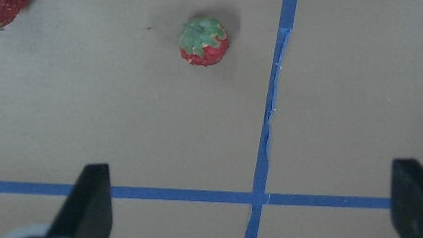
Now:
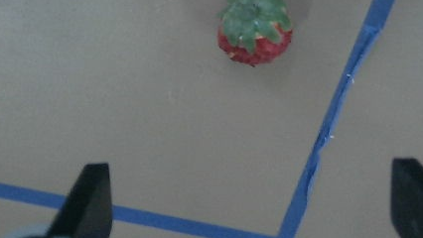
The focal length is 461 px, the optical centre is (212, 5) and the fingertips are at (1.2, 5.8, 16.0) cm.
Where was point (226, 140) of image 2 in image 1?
[201, 124]
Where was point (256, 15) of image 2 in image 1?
[201, 32]
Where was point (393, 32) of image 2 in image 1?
[300, 29]
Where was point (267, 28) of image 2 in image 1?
[209, 39]
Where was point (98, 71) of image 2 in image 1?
[104, 89]
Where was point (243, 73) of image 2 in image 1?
[204, 74]
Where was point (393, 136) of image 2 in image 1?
[318, 102]
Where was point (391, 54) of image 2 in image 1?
[302, 44]
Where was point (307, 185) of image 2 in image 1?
[265, 149]
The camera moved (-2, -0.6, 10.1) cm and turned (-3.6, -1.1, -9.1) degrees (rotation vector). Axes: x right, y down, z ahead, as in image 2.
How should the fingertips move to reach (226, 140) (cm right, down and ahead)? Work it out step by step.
Same point in image 1: (201, 124)
Lens distortion: small
Without the rotation = (201, 124) rotated by (3.6, 1.1, 9.1) degrees = (194, 91)
Shift in y = 91 - 140 = -49 px
Pixels from centre = 91 - 5 = 86 px
Depth = (focal length * move down - pixels from centre * move ahead) / shift = (461 * (-0.6) - 86 * 10.1) / (-49) = (-276.6 - 868.6) / (-49) = -1145.2 / (-49) = 23.4 cm
Right of the camera = (x - centre x) * depth / focal length = (226 - 212) * 23.4 / 461 = 0.7 cm
Down from the camera = (y - centre y) * depth / focal length = (140 - 5) * 23.4 / 461 = 6.9 cm
From the fingertips = (right, down, depth) - fingertips = (0.7, 6.9, 23.4) - (1.2, 5.8, 16.0) = (-0.5, 1.1, 7.4) cm
Between the fingers? no
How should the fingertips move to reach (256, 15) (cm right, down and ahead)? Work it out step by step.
Same point in image 1: (201, 32)
Lens distortion: small
Without the rotation = (201, 32) rotated by (3.6, 1.1, 9.1) degrees = (208, 2)
Shift in x = 208 - 256 = -48 px
Pixels from centre = 208 - 212 = -4 px
Depth = (focal length * move right - pixels from centre * move ahead) / shift = (461 * (-2) - (-4) * 10.1) / (-48) = (-922 - (-40.4)) / (-48) = -881.6 / (-48) = 18.4 cm
Right of the camera = (x - centre x) * depth / focal length = (256 - 212) * 18.4 / 461 = 1.8 cm
Down from the camera = (y - centre y) * depth / focal length = (15 - 5) * 18.4 / 461 = 0.4 cm
From the fingertips = (right, down, depth) - fingertips = (1.8, 0.4, 18.4) - (1.2, 5.8, 16.0) = (0.6, -5.4, 2.4) cm
Between the fingers? no
